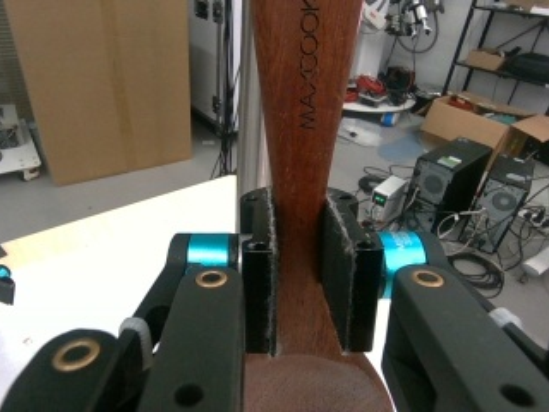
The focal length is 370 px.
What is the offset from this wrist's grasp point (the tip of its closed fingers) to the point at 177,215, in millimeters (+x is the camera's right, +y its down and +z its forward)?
(-170, 10, 518)

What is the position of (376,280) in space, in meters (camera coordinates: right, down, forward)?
(0.020, 0.015, 0.076)

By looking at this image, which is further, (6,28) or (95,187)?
(6,28)

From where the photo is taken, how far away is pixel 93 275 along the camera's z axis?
498 mm

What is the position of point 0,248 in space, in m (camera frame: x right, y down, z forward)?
(-0.417, 0.064, 0.546)

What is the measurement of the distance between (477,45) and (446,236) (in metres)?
1.86

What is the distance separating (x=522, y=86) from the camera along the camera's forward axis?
103.98 inches

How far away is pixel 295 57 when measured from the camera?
74 millimetres

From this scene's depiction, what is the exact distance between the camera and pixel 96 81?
5.421 feet

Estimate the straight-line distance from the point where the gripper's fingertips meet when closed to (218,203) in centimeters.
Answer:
56.8

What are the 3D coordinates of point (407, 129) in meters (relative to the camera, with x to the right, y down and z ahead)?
(0.982, -0.567, 2.805)

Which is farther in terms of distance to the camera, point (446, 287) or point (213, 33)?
point (213, 33)

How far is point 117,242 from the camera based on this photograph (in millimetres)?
559

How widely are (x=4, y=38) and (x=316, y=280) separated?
263.6cm

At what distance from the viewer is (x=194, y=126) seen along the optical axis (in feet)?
8.23

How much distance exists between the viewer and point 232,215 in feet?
2.11

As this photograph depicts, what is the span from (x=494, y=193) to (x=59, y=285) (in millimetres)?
1562

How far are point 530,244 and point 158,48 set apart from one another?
193.7 cm

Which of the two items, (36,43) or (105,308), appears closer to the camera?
(105,308)

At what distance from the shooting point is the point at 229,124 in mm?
1519

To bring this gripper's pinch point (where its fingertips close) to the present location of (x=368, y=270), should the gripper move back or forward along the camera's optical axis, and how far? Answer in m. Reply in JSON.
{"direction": "back", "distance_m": 0.038}

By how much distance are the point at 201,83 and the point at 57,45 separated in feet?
3.07

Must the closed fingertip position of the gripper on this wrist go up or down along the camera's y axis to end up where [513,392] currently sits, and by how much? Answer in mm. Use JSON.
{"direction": "down", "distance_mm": 16}

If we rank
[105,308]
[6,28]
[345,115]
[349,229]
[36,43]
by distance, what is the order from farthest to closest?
[345,115]
[6,28]
[36,43]
[105,308]
[349,229]

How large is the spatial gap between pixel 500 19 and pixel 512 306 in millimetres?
2194

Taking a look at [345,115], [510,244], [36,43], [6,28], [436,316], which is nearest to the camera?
[436,316]

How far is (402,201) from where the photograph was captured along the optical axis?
175.8cm
